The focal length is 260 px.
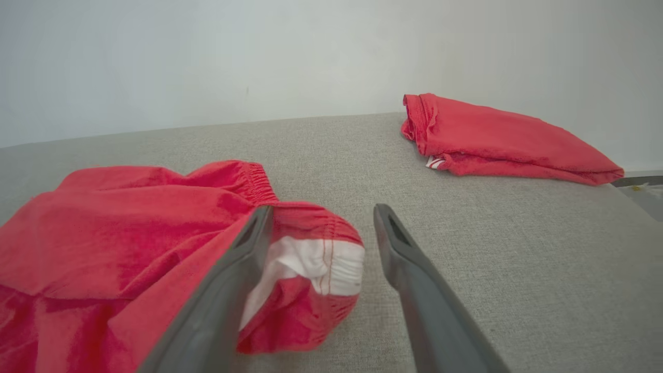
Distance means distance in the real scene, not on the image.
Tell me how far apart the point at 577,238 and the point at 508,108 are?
48.0 cm

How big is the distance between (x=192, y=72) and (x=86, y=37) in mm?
206

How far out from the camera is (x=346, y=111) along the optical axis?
0.568m

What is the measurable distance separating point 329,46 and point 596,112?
641 millimetres

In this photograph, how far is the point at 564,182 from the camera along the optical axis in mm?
261

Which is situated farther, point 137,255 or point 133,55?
point 133,55

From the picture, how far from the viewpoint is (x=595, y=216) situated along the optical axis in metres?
0.223

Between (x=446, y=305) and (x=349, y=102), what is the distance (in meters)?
0.553

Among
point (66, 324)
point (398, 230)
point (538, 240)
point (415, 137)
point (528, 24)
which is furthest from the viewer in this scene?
point (528, 24)

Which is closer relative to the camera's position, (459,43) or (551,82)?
(459,43)

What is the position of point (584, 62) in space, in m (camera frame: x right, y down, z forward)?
(0.531, -0.303, 0.506)

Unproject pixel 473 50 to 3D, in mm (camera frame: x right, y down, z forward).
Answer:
(281, -312, 497)

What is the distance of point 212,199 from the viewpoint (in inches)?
6.84

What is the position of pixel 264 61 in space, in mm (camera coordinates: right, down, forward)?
(-137, -290, 503)

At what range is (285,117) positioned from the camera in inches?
22.60

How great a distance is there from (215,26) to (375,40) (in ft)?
0.993

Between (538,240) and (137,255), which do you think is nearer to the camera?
(137,255)

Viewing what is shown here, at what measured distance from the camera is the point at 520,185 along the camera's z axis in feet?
0.835

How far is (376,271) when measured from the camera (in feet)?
0.614

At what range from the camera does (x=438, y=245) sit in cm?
20.2

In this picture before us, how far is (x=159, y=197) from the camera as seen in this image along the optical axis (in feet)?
0.569

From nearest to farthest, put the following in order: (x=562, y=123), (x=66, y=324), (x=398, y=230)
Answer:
(x=398, y=230)
(x=66, y=324)
(x=562, y=123)

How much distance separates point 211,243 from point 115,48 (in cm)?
59.8
